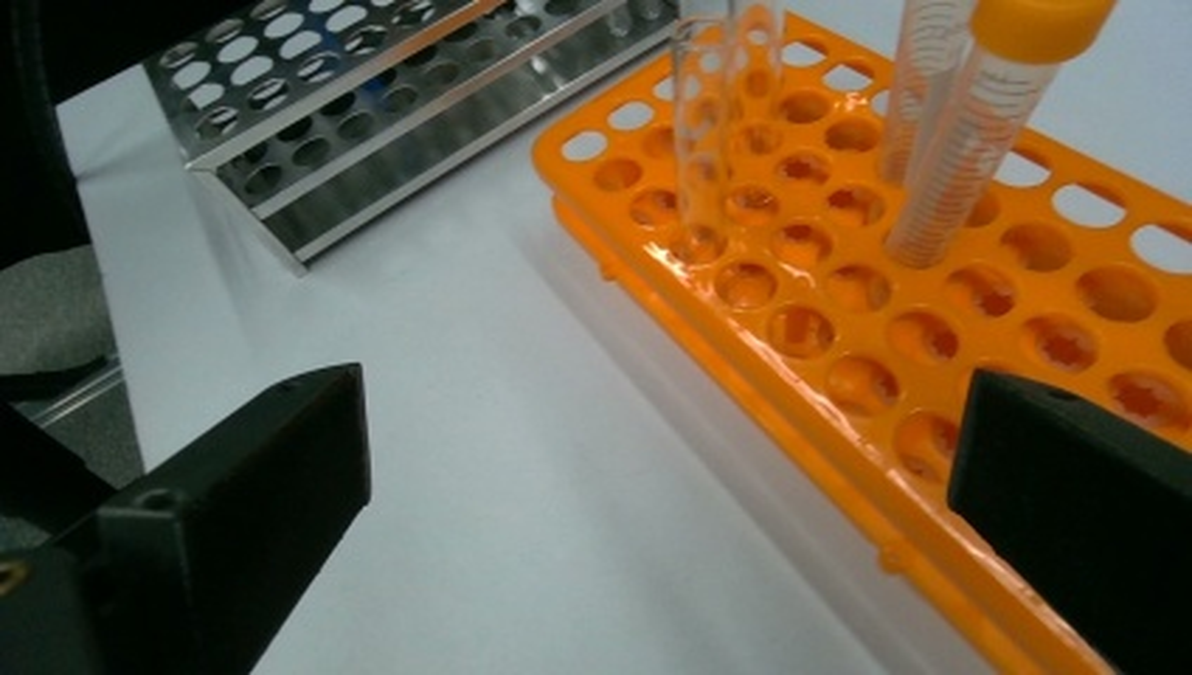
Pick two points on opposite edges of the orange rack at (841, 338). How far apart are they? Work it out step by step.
Actual size ≈ 12.7 cm
Edge pixels: (780, 446), (1082, 156)
Size in pixels = √((1082 - 780)² + (446 - 156)²) = 419 px
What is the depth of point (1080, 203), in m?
0.207
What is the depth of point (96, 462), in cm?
109.0
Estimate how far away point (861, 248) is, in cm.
18.3
